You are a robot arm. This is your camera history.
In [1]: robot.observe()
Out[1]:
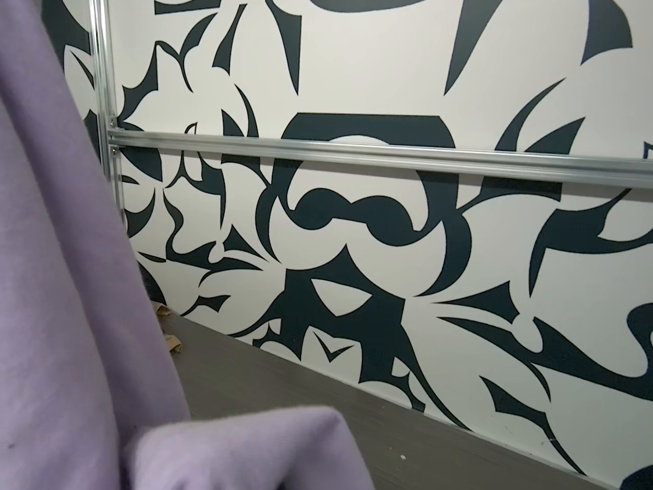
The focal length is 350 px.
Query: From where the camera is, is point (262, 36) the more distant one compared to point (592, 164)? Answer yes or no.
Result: Yes
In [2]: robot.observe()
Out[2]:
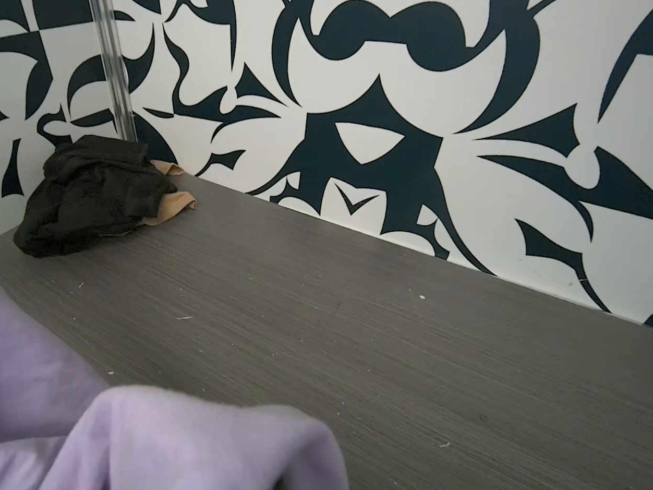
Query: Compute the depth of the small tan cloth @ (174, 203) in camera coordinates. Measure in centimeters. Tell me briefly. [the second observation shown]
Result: Its depth is about 62.9 cm.
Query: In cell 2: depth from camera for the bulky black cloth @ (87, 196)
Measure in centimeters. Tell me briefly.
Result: Roughly 55.9 cm from the viewpoint.
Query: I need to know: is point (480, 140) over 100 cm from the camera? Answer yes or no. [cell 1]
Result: No
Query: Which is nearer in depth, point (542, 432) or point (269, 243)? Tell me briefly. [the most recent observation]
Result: That's point (542, 432).
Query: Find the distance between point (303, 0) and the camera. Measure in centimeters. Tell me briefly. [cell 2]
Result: 55.2 cm, roughly.
